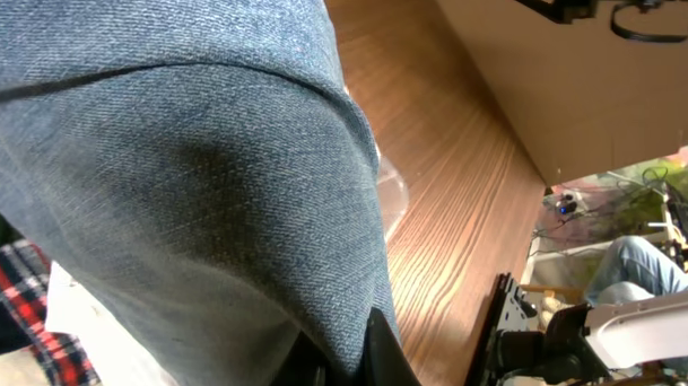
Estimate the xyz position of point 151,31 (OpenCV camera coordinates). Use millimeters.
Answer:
(-37, -31, 71)

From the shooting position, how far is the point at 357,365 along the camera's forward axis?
0.07 m

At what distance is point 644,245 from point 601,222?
0.68 metres

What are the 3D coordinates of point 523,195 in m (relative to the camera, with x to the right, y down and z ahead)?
(0.396, 0.006, 0.799)

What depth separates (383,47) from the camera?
61.9 centimetres

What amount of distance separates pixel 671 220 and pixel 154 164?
2.41 meters

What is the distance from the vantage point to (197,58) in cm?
7.1

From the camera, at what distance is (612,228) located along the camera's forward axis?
206.2 cm

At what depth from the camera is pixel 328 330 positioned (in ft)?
0.24

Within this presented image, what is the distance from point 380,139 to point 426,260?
191mm

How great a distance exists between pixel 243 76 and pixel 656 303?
51.1cm

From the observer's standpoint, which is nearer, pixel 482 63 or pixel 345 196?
pixel 345 196

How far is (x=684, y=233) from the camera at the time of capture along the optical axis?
5.740 ft

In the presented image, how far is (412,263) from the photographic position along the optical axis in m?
0.52

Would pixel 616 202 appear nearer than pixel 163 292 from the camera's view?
No

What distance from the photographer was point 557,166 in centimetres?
86.3

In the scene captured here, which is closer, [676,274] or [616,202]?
[676,274]

